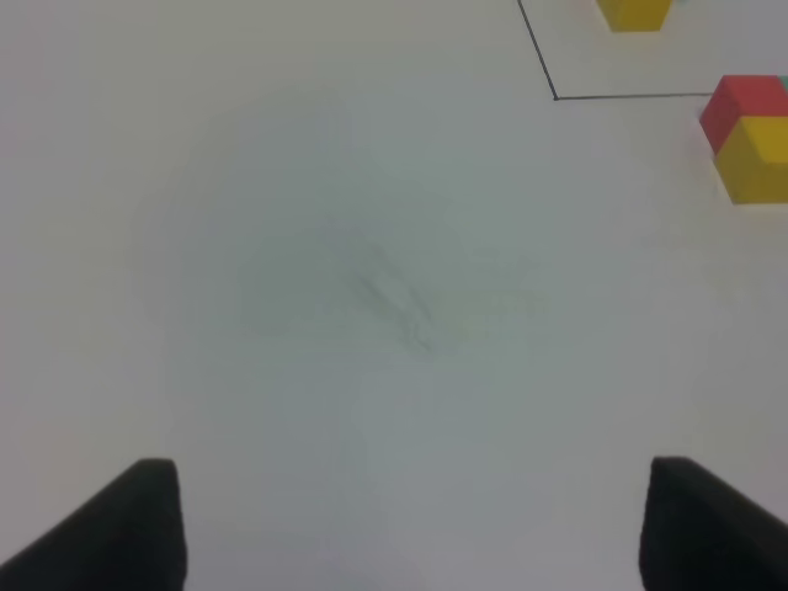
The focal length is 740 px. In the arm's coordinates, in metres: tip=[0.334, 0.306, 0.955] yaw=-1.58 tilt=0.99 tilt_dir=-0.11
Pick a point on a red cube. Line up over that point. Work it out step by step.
Red cube: at (745, 101)
Spot straight below the gripper: below the image
Gap right in the image ≈ 0.221 m
Gap up in the image ≈ 0.289 m
Image right, in the arm's axes = (cos(yaw), sin(yaw)) = (cos(-1.58), sin(-1.58)) = (-0.009, -1.000)
Image up, in the arm's axes = (-sin(yaw), cos(yaw)) = (1.000, -0.009)
Move = gap right × image right + gap up × image up = 0.221 × (-0.009, -1.000) + 0.289 × (1.000, -0.009) = (0.287, -0.224) m
Goal = tip + move = (0.334, 0.306) + (0.287, -0.224) = (0.621, 0.082) m
Distance to move = √(0.287² + (-0.224)²) = 0.364 m
Already lined up (within 0.02 m)? 0.364 ≥ 0.02, so no
